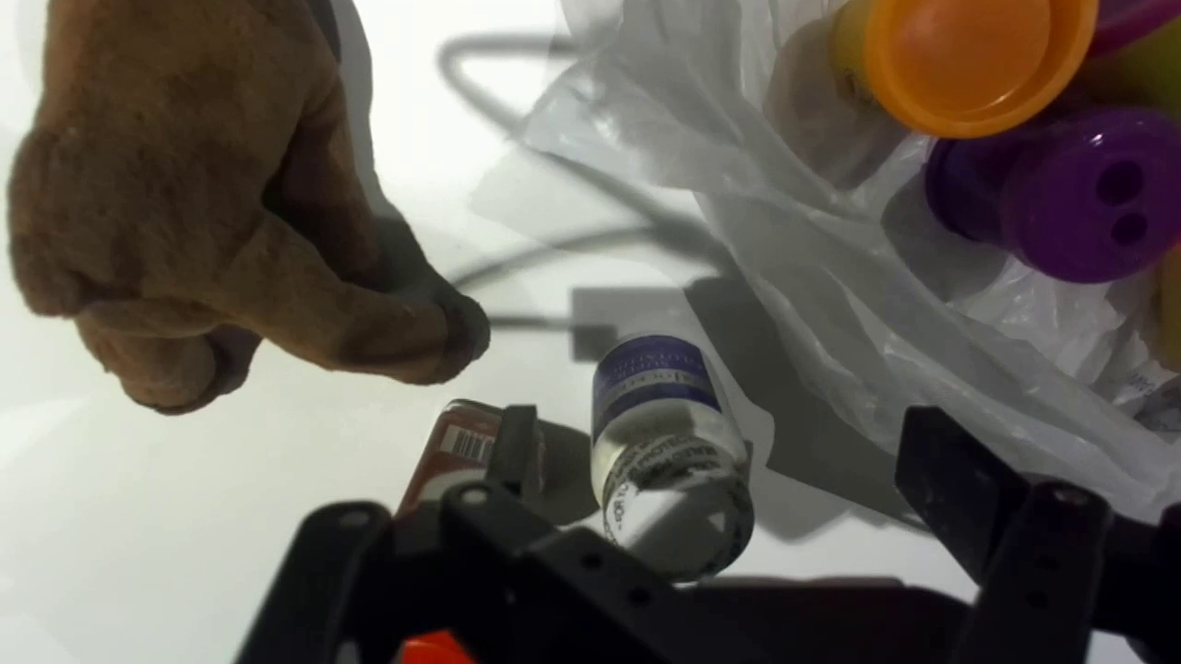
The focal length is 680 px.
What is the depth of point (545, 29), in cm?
21.0
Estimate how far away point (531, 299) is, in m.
0.244
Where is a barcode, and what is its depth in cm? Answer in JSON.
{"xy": [465, 444], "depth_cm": 23.1}
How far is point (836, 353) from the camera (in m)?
0.191
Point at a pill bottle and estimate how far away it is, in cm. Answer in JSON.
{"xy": [670, 462], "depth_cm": 17.3}
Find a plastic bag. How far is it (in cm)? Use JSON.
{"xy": [920, 321], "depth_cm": 16.3}
